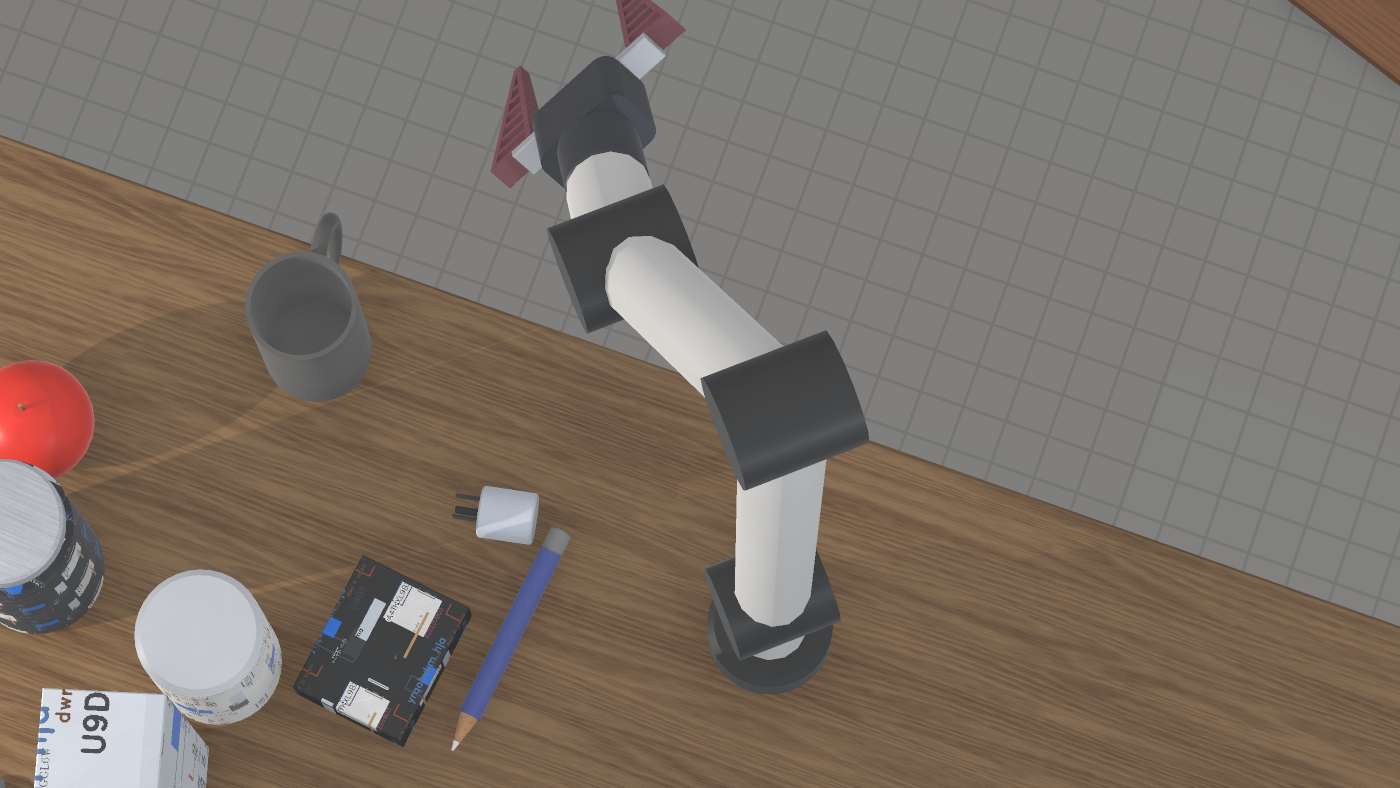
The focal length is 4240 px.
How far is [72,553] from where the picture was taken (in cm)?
241.6

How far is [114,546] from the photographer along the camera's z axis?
2.538m

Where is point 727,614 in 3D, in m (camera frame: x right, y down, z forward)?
(0.015, 0.123, 2.370)

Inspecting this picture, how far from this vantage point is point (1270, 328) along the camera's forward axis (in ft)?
11.153

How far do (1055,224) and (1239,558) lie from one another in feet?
1.010

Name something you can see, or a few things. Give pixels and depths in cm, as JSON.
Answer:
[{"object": "can", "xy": [208, 646], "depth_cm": 241.2}, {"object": "charger", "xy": [502, 514], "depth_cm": 250.9}]

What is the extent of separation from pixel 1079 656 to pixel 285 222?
1102mm

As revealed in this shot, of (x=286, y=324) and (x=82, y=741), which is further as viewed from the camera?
(x=286, y=324)

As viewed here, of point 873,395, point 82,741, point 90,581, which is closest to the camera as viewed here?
point 82,741

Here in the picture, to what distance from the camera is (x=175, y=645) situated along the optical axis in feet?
7.915

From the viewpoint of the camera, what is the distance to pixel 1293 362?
3393 mm

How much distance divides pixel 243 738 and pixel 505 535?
7.72 inches

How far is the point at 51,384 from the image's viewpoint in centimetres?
249.7

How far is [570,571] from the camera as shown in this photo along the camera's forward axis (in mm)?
2533

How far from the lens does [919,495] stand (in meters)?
2.543

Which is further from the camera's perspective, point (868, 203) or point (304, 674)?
point (868, 203)

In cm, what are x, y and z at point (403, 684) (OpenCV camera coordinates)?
(-17.4, 17.0, 248.9)

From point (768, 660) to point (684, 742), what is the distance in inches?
2.93
